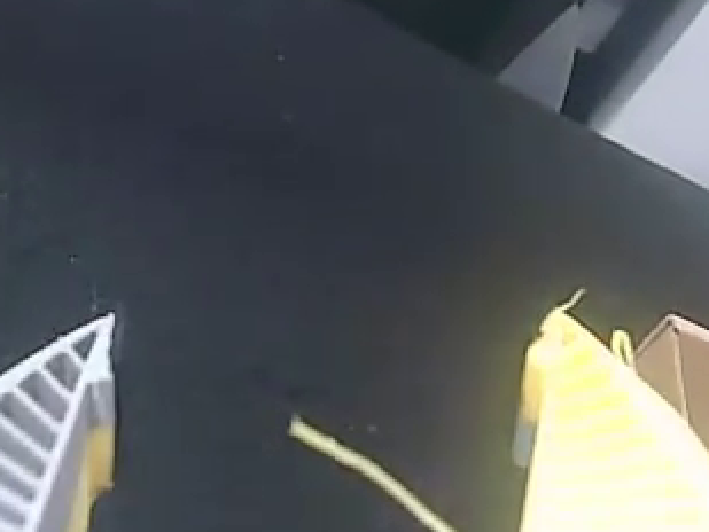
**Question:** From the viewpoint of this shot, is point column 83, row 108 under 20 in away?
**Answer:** yes

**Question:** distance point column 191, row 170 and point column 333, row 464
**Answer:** 4.1 in

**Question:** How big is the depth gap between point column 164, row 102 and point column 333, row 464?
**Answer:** 2.6 in

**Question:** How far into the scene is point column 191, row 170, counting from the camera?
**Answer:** 12.6 in

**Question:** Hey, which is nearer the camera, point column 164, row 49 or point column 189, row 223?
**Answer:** point column 189, row 223

